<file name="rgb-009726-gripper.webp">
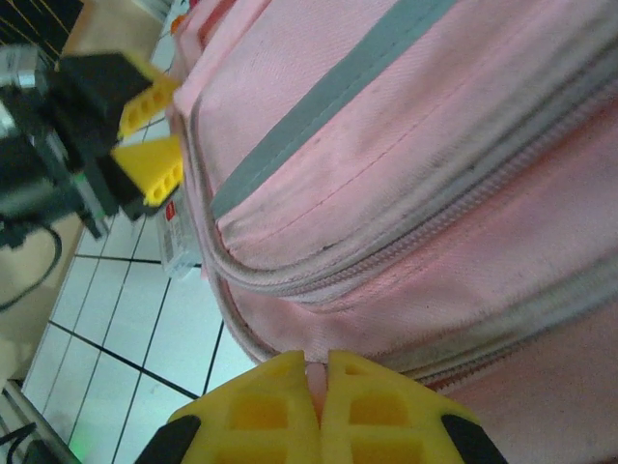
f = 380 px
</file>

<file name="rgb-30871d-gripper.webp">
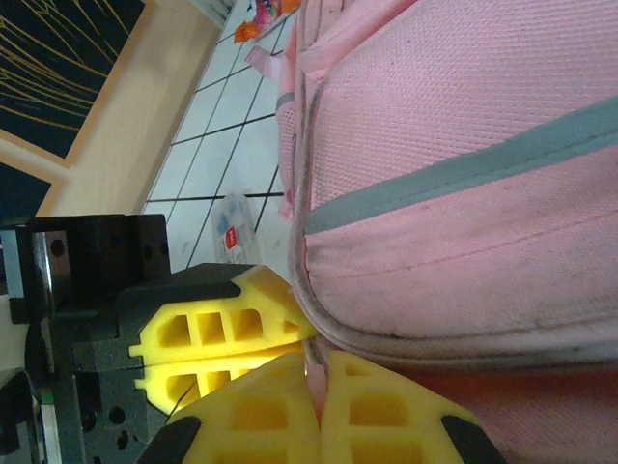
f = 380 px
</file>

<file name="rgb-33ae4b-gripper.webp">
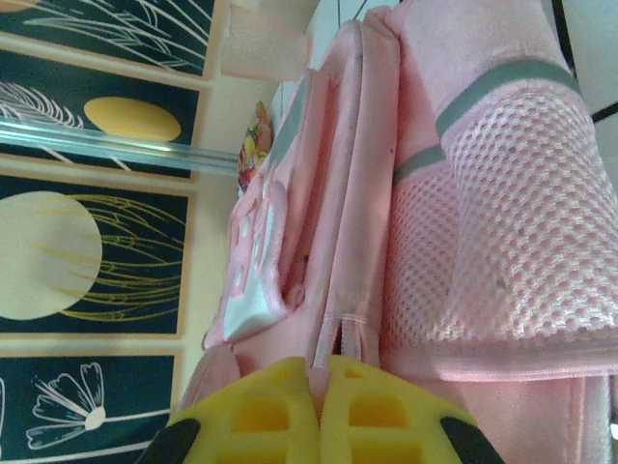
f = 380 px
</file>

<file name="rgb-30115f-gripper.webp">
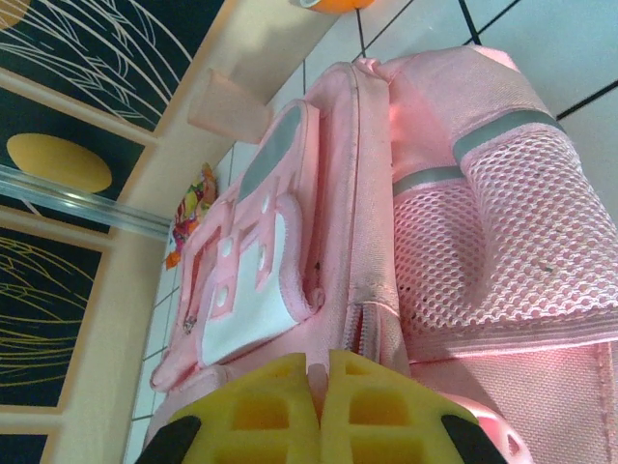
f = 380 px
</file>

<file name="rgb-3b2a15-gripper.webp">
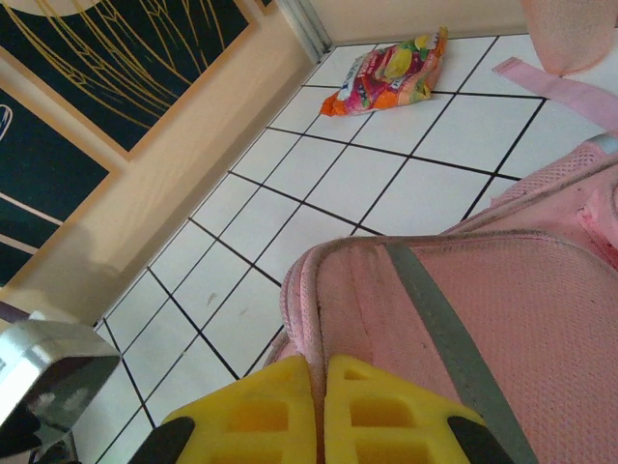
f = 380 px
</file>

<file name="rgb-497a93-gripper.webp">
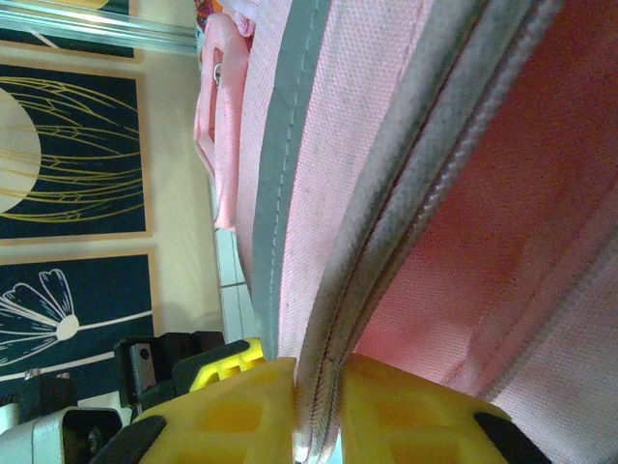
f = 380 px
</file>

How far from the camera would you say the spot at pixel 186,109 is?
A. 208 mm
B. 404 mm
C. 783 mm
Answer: C.
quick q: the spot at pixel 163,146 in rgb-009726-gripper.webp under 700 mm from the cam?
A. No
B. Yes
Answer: B.
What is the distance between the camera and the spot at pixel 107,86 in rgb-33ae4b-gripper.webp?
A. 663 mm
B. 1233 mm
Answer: A.
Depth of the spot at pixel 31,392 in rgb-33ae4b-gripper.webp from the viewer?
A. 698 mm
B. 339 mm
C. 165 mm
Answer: A.
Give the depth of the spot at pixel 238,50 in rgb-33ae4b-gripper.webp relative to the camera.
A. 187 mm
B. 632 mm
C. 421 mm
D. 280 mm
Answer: C.
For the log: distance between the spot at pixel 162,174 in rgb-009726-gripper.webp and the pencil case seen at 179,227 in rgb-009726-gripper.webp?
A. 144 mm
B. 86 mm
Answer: B.
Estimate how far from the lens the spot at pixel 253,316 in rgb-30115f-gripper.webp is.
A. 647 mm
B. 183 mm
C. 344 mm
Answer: B.
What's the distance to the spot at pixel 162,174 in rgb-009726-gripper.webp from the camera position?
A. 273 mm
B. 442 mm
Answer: A.
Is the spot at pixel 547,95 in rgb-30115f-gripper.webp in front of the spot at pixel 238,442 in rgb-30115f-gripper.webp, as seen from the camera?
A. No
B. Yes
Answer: A.
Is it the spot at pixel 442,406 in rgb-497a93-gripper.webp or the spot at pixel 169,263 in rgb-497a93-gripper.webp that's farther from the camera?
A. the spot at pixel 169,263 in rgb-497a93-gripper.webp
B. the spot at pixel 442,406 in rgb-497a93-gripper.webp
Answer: A.
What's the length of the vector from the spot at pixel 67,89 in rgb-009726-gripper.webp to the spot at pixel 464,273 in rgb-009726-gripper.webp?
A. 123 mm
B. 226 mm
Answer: B.
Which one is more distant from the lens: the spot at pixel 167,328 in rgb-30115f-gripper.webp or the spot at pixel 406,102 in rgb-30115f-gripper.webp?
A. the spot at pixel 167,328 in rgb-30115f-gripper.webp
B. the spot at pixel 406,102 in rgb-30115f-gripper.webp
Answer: A.
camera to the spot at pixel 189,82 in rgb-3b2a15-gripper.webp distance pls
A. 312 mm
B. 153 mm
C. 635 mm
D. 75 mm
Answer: C.
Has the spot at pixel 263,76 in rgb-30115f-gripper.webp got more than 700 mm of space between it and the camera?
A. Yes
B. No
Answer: B.
